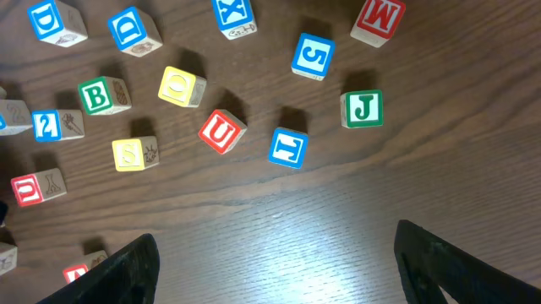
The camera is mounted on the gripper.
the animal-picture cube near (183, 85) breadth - 0.04 m
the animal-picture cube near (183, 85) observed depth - 0.25 m
